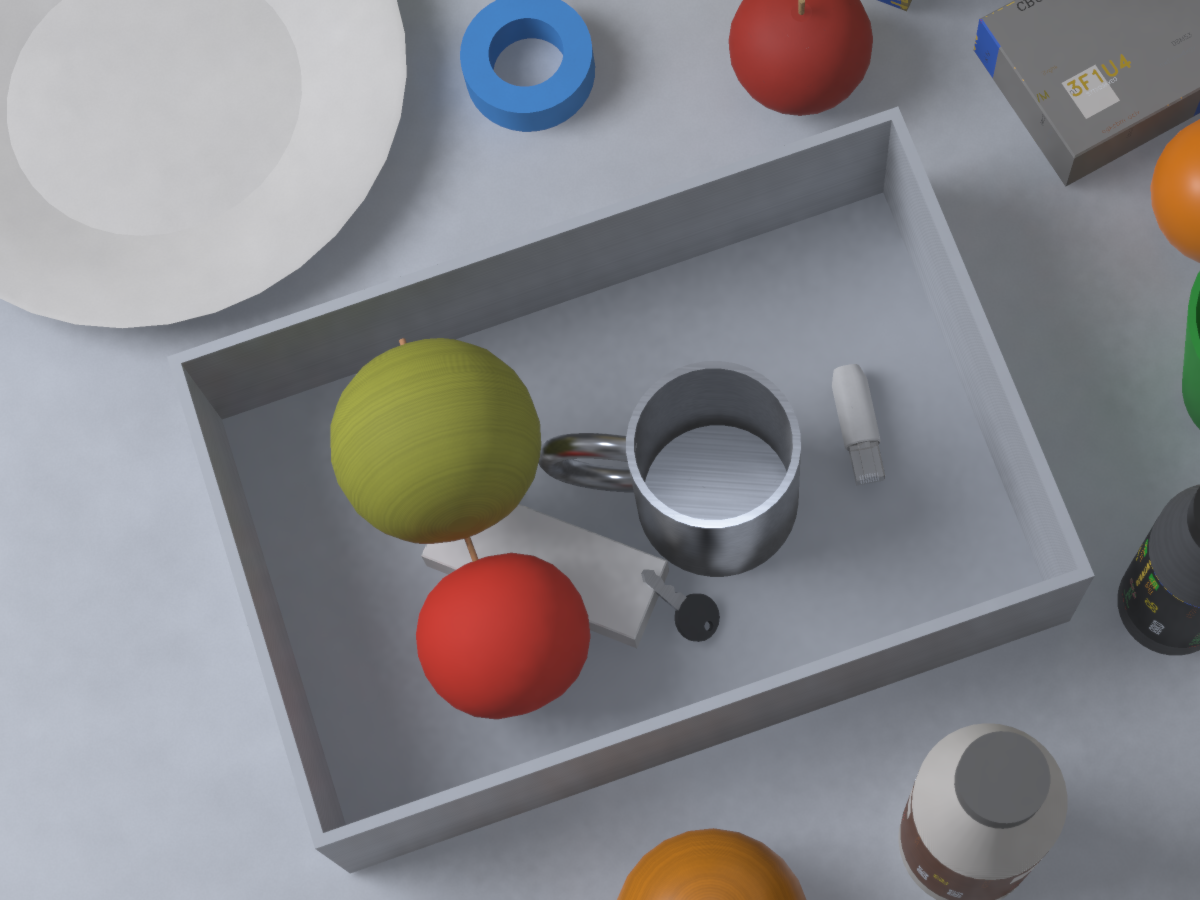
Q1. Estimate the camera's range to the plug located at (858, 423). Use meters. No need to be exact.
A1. 0.95 metres

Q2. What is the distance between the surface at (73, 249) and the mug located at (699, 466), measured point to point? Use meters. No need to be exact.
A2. 0.28 metres

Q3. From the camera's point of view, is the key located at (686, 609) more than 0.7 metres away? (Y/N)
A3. Y

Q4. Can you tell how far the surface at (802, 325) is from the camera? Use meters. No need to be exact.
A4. 0.98 metres

